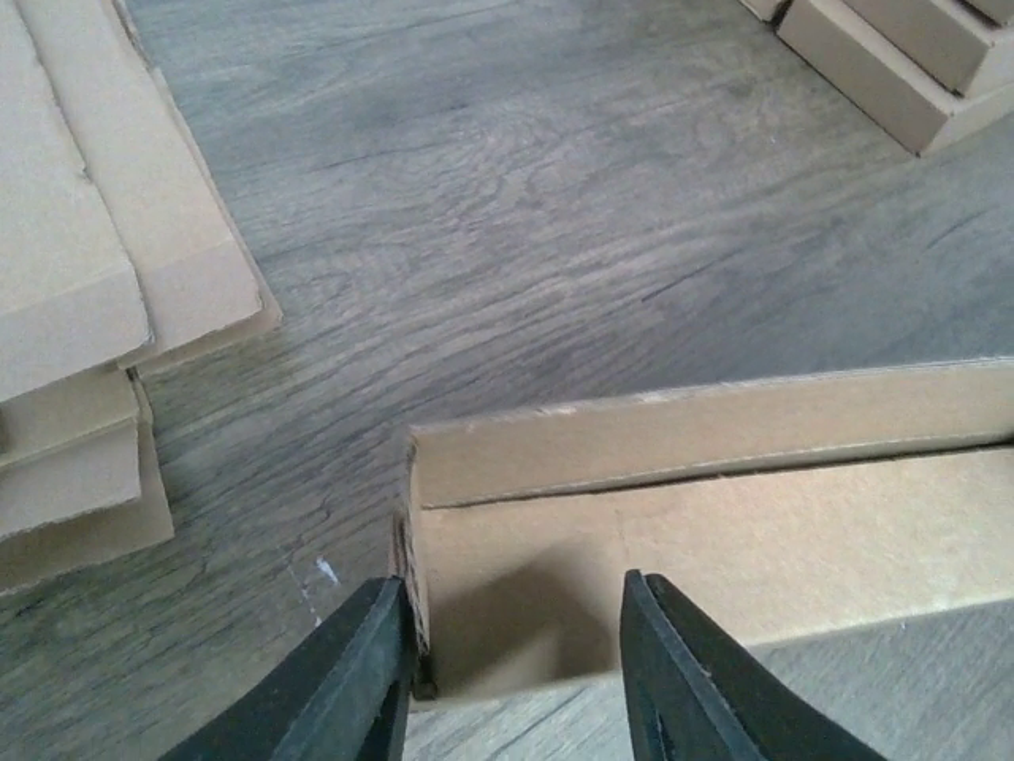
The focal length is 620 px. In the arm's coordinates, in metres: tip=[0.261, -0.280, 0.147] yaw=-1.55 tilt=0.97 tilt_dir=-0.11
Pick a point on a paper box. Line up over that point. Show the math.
Paper box: pixel (959, 48)
Spot straight below the gripper: (508, 621)
Offset right in the image ~ 0.286 m
Offset up in the image ~ 0.338 m
Image right, in the arm's axes = (cos(yaw), sin(yaw)) = (cos(-1.55), sin(-1.55)) = (0.021, -1.000)
Image up, in the arm's axes = (-sin(yaw), cos(yaw)) = (1.000, 0.021)
Move = offset right * image right + offset up * image up = 0.286 * (0.021, -1.000) + 0.338 * (1.000, 0.021) = (0.344, -0.279) m
New position = tip + move = (0.261, -0.280) + (0.344, -0.279) = (0.605, -0.559) m
Length of the move = sqrt(0.344**2 + (-0.279)**2) = 0.443 m
Lined up before moving (within 0.02 m)? 0.443 >= 0.02, so no
